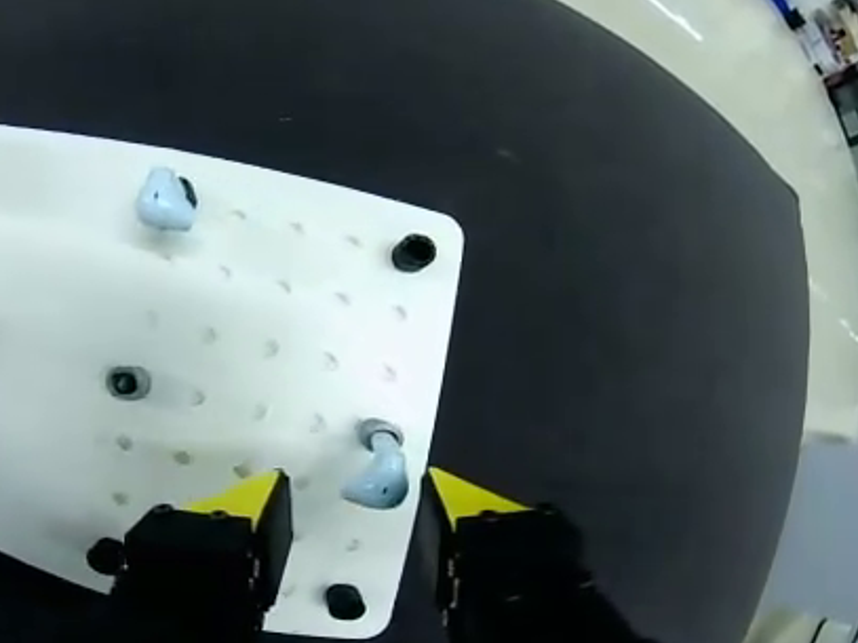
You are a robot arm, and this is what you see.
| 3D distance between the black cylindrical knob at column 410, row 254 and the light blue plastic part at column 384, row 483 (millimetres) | 75 |
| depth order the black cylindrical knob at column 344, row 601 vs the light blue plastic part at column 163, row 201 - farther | black cylindrical knob |
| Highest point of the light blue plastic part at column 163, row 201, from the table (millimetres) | 39 |
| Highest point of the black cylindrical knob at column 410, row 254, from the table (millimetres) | 17 |
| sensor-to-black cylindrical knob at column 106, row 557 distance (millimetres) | 108 |
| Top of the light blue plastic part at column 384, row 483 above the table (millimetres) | 41 |
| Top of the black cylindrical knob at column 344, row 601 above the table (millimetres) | 16 |
